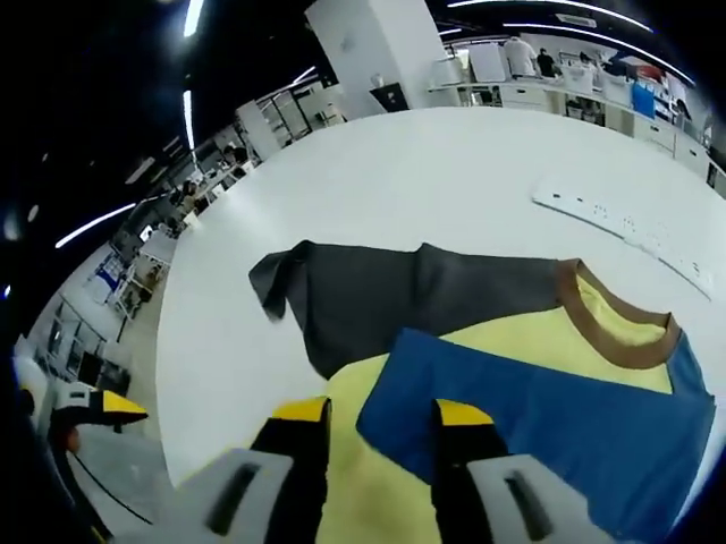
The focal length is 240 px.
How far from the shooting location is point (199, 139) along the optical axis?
3751 millimetres

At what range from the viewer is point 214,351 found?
0.25 m

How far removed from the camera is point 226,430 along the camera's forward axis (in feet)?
0.57

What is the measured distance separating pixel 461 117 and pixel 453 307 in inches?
27.21

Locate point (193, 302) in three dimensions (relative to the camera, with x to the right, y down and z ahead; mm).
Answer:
(-361, 22, 372)

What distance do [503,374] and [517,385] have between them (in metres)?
0.01

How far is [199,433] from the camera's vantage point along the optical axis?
0.18m

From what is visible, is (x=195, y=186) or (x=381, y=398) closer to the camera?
(x=381, y=398)

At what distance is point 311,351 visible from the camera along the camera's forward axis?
202 mm

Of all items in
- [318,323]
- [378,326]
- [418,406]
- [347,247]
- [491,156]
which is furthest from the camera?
[491,156]

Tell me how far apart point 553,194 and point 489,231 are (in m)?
0.12

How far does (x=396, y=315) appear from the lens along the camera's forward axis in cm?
19.4

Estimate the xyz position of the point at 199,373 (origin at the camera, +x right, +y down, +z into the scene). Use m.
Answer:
(-0.234, 0.109, 0.238)

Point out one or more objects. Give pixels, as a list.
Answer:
- brown collar (613, 323)

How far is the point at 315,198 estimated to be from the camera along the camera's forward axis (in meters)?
0.43

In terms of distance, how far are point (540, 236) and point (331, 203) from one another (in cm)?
32.4

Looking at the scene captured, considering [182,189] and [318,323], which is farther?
[182,189]

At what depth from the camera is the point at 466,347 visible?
155 mm
